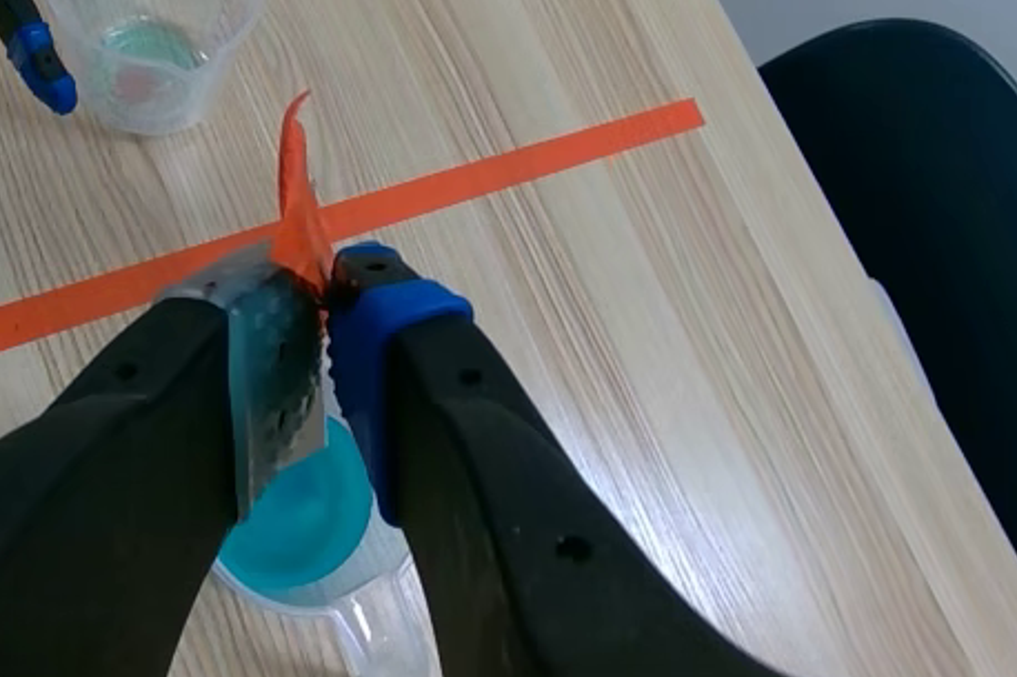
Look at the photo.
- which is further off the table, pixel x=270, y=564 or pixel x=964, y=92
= pixel x=964, y=92
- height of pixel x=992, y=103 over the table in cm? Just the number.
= 7.6
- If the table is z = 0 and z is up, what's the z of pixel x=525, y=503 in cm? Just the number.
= 34.7
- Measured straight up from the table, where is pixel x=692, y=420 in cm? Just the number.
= 0.0
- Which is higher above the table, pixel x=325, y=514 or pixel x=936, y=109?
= pixel x=936, y=109
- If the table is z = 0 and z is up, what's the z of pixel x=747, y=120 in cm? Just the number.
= 0.0
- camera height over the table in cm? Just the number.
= 41.5
